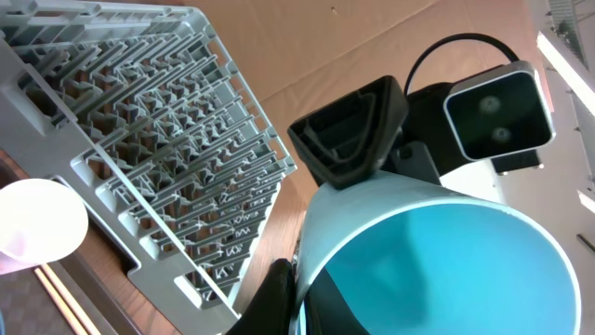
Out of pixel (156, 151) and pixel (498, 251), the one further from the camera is pixel (156, 151).
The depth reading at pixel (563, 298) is 3.2 inches.
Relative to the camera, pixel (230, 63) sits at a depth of 29.2 inches.
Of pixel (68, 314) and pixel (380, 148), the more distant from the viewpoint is pixel (68, 314).
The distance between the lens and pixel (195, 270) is 15.2 inches.
